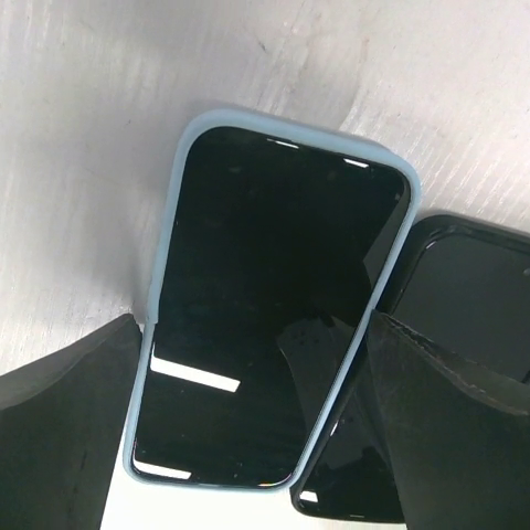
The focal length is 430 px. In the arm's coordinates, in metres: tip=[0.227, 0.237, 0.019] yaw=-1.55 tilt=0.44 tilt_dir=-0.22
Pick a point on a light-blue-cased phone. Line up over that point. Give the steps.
Light-blue-cased phone: at (278, 243)
Where the gripper would land: (253, 321)
Gap right in the image ≈ 0.009 m
Gap up in the image ≈ 0.029 m
Image right, in the arm's axes = (cos(yaw), sin(yaw)) = (cos(-1.55), sin(-1.55)) = (0.021, -1.000)
Image up, in the arm's axes = (-sin(yaw), cos(yaw)) = (1.000, 0.021)
Move = gap right * image right + gap up * image up = 0.009 * (0.021, -1.000) + 0.029 * (1.000, 0.021) = (0.029, -0.008) m
Target = tip + move = (0.227, 0.237) + (0.029, -0.008) = (0.256, 0.229) m
Length of the move = sqrt(0.029^2 + (-0.008)^2) = 0.030 m
Lined up before moving (within 0.02 m)? 0.030 >= 0.02, so no
